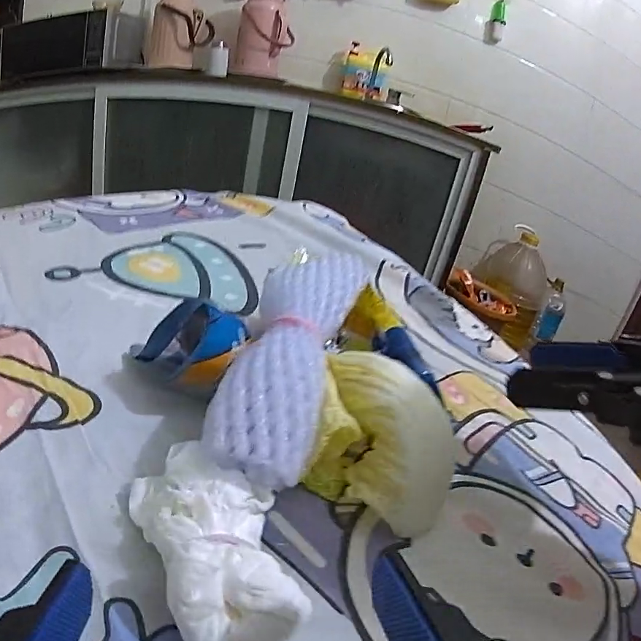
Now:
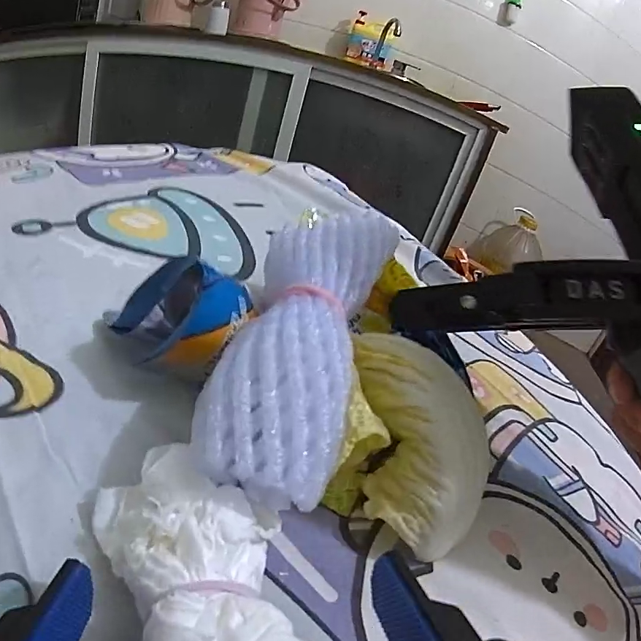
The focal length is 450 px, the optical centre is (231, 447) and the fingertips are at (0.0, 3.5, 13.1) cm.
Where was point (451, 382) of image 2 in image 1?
[416, 387]
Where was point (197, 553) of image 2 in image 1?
[208, 516]
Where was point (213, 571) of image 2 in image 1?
[220, 528]
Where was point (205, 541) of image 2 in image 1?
[214, 507]
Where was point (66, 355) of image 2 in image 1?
[101, 380]
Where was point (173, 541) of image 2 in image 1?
[190, 508]
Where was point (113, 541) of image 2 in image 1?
[144, 516]
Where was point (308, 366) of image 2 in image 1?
[288, 376]
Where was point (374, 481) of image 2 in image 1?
[354, 471]
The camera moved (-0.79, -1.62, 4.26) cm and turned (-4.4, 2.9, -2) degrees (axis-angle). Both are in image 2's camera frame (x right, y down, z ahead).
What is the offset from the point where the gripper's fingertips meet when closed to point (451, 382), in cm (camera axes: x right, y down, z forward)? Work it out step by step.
In image 1: (416, 387)
Lens distortion: too large to triangulate
Estimated depth ≈ 15.8 cm
Right of the camera ≈ 8.5 cm
Down from the camera ≈ -2.5 cm
Offset = (right, down, depth) − fingertips = (8.5, -2.5, 15.8) − (0.0, 3.5, 13.1) = (8.5, -6.0, 2.7) cm
Would closing now pinch that exact spot? no
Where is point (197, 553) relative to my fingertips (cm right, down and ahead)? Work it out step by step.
In image 1: (208, 516)
Lens distortion: small
With the camera's turn undone = (208, 516) rotated by (4.4, -2.9, 2) degrees = (184, 480)
Disparity in y = 480 − 553 = -73 px
Pixels from centre = 480 − 447 = 33 px
Depth = (focal length × move down − pixels from centre × move ahead) / disparity = (450 × (-1.62) − 33 × 4.26) / (-73) = (-729 − 140.58) / (-73) = -869.58 / (-73) = 11.9 cm
Right of the camera = (x − centre x) × depth / focal length = (197 − 231) × 11.9 / 450 = -0.9 cm
Down from the camera = (y − centre y) × depth / focal length = (553 − 447) × 11.9 / 450 = 2.8 cm
Offset = (right, down, depth) − fingertips = (-0.9, 2.8, 11.9) − (0.0, 3.5, 13.1) = (-0.9, -0.7, -1.2) cm
Would closing now pinch that exact spot? yes
